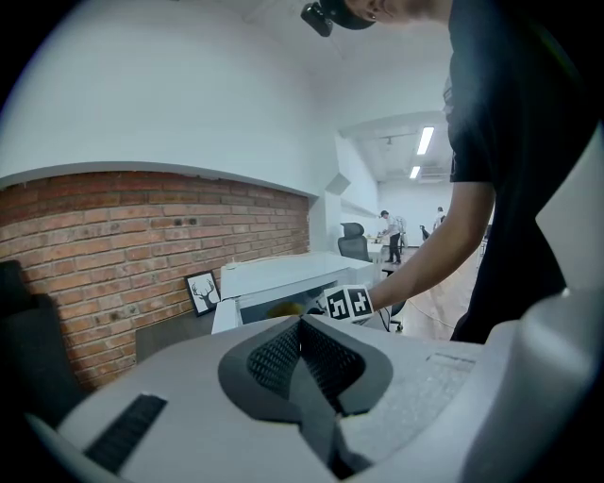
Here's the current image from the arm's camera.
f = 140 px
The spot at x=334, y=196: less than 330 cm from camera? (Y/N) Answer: Y.
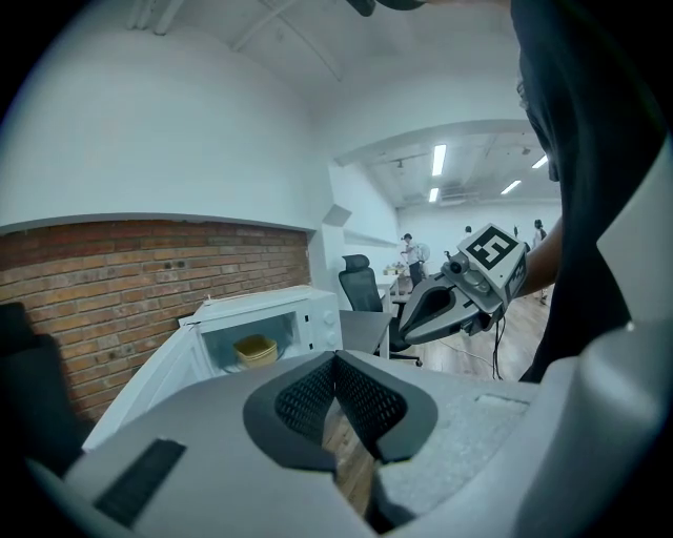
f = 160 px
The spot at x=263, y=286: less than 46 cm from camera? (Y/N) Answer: N.
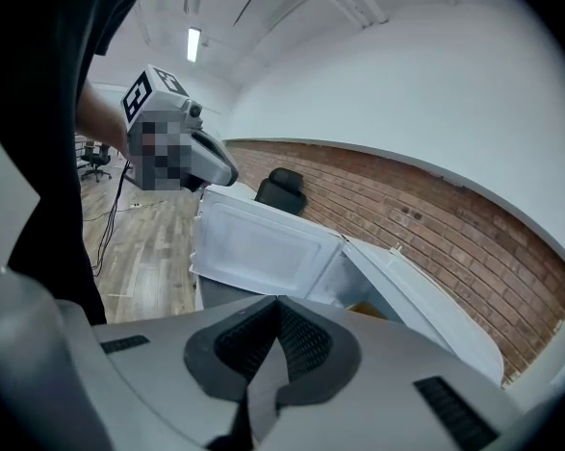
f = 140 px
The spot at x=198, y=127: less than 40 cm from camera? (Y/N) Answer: Y.
